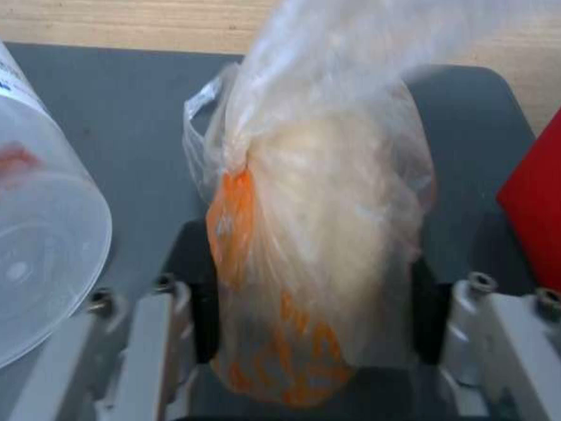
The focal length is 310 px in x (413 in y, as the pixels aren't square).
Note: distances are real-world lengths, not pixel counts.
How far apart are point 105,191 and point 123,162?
0.049 ft

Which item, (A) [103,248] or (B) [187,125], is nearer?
(A) [103,248]

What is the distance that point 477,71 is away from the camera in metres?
0.192

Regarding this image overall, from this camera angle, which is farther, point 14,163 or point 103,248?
point 103,248

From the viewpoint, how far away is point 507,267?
0.128m

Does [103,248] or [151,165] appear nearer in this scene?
[103,248]

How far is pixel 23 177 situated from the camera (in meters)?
0.084

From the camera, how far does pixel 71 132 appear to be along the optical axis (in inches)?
6.43

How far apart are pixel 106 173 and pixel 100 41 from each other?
10.6 cm

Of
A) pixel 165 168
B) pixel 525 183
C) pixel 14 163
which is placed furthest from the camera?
pixel 165 168

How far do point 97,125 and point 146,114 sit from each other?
2.6 cm

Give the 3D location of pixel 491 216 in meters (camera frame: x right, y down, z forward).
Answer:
(0.097, 0.002, 0.139)

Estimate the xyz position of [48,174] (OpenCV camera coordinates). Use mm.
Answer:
(-67, -8, 89)

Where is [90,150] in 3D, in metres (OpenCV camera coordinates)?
(-0.098, -0.023, 0.158)

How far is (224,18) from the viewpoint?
0.225 m

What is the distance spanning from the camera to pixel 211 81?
18.4 centimetres

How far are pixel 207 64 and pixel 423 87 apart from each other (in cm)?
13.3

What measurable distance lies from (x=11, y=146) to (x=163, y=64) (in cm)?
12.2

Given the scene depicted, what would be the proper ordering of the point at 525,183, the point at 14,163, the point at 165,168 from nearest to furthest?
the point at 14,163, the point at 525,183, the point at 165,168

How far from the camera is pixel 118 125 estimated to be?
166 mm

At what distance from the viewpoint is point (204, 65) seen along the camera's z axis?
194mm

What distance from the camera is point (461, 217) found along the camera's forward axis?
5.40 inches
